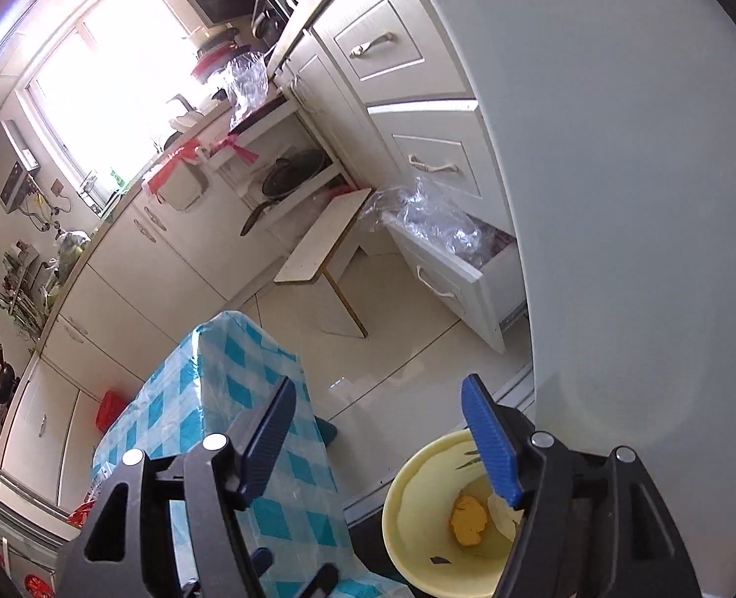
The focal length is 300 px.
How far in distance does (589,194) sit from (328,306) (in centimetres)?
75.4

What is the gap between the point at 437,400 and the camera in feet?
2.070

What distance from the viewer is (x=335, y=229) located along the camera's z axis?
2.654ft

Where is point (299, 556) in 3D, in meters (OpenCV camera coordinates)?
(-0.082, 0.291, 0.246)

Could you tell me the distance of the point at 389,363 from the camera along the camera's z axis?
761 mm

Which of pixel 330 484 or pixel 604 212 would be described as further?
pixel 330 484

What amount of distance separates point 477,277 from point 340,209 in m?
0.574

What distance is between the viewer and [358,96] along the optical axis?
1.655 feet

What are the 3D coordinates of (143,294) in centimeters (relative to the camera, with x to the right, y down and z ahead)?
(-101.7, -2.6, 110.6)

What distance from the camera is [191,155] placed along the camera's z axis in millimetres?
858

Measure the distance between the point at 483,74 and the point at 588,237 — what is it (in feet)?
0.256

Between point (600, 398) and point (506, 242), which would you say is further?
point (506, 242)

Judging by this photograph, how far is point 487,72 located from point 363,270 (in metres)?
0.985

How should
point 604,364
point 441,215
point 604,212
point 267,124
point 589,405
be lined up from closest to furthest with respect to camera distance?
point 604,212, point 604,364, point 589,405, point 441,215, point 267,124

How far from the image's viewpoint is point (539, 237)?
133mm

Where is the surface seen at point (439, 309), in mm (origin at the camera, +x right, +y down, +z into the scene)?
(190, 26, 791)

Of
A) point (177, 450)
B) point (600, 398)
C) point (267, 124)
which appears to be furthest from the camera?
point (267, 124)

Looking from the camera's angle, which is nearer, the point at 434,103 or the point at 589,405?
the point at 589,405

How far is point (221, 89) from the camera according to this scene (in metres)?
1.103

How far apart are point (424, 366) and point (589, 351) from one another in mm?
571

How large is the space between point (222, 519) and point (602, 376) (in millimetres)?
207

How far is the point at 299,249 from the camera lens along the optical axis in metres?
0.839

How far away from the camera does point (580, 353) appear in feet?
0.523
